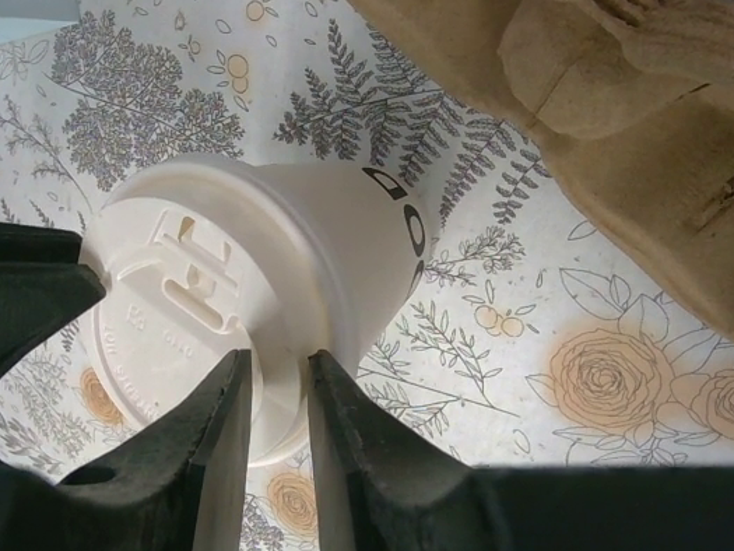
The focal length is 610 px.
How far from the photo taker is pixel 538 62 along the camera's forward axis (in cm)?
15.7

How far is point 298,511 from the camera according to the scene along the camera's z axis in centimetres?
32.2

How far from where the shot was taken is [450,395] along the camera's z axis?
0.264 meters

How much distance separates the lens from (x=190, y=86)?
0.274 meters

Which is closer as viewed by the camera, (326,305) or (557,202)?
(326,305)

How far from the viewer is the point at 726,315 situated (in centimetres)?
19.8

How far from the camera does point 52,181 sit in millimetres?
331

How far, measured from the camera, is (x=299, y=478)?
316mm

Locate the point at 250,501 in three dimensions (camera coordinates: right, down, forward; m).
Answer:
(-0.066, 0.128, 0.335)

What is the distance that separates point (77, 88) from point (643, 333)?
0.287 m

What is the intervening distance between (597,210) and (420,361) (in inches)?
3.87

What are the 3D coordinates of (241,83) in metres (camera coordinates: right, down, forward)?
(-0.056, -0.085, 0.263)

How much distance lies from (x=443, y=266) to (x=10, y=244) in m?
0.159

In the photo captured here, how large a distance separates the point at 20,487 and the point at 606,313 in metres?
0.224

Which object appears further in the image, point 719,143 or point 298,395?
point 719,143

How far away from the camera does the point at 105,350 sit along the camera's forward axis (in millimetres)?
172

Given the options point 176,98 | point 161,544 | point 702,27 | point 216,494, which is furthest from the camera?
point 176,98

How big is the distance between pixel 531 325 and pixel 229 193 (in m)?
0.142

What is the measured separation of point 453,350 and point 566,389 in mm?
45

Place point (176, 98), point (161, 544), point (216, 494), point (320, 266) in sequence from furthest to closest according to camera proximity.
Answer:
point (176, 98), point (320, 266), point (216, 494), point (161, 544)

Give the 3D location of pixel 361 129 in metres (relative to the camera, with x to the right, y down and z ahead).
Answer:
(-0.003, -0.059, 0.247)

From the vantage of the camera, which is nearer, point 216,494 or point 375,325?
point 216,494

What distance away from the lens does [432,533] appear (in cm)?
4.5
